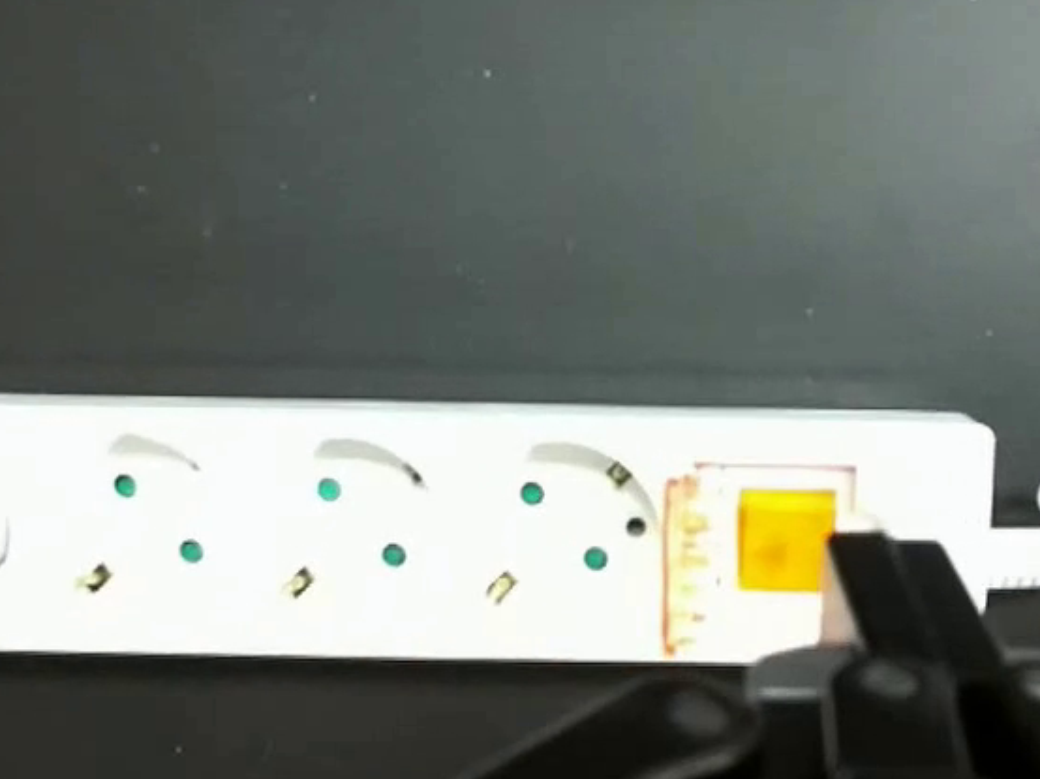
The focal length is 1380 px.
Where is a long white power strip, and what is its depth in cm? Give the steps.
Location: (374, 530)
Opposite edges: (209, 653), (214, 400)
Size in pixels = sqrt((214 - 209)^2 + (653 - 400)^2) = 253 px
Real size: about 5.2 cm
Distance = focal length * real size / size in pixels = 1380 * 5.2 / 253 = 28.4 cm
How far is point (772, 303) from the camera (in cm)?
30.3
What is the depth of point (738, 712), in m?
0.12
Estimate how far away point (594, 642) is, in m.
0.28
